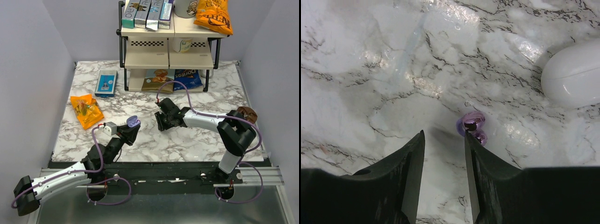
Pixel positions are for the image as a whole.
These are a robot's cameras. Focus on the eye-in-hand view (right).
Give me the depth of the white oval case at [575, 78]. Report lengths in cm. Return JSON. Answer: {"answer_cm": 10.7}
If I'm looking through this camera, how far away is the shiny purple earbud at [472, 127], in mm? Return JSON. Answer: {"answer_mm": 146}
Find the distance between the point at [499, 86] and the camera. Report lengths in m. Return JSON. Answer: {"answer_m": 0.140}
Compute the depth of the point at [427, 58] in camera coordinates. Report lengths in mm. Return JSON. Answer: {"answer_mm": 142}
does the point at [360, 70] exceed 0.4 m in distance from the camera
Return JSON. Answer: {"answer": false}
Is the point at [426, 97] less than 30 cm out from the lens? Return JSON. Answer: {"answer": true}
